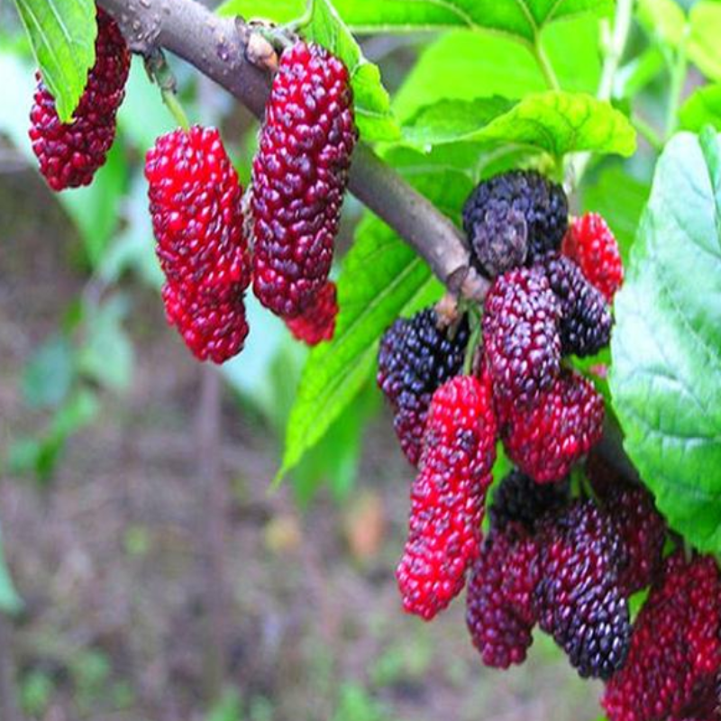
Length of the dark purple mulberry seen at (299, 177), in centimetres?
=> around 3.4 cm
The dark purple mulberry seen at (299, 177): how wide, in centimetres?
=> around 1.2 cm
